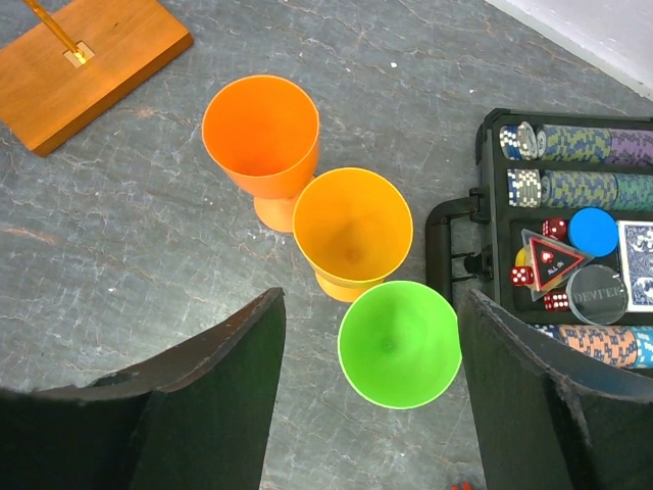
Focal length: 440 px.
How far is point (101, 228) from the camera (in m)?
0.459
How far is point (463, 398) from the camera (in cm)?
44.3
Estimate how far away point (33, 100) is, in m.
0.465
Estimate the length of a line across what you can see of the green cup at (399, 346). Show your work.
Physical size ~ 8.3 cm
Opposite edges: (399, 281), (399, 408)
Apparent size = 408 - 281 = 127 px
